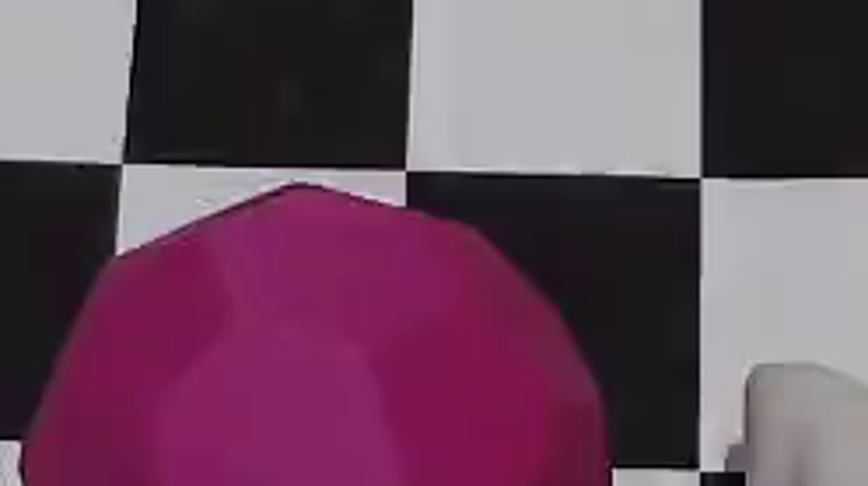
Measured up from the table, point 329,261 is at 2.6 cm.
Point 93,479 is 2.6 cm above the table.
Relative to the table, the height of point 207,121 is 0.0 cm.
